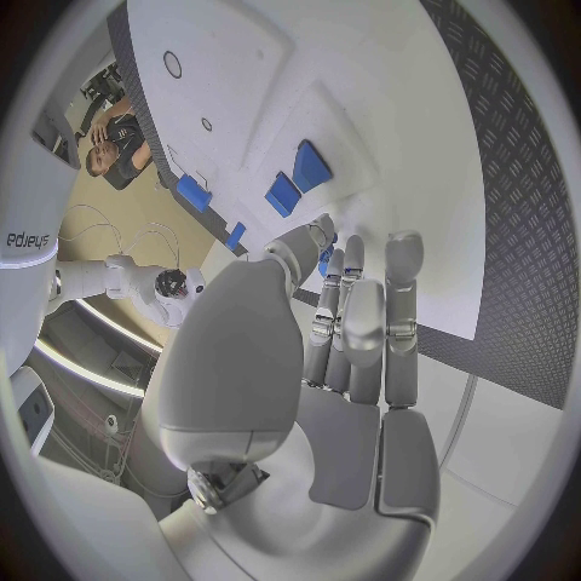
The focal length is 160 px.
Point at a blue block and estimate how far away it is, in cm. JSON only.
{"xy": [311, 170], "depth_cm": 8.1}
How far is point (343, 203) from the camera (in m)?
0.110
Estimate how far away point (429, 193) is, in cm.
6.4
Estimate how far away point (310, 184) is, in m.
0.082
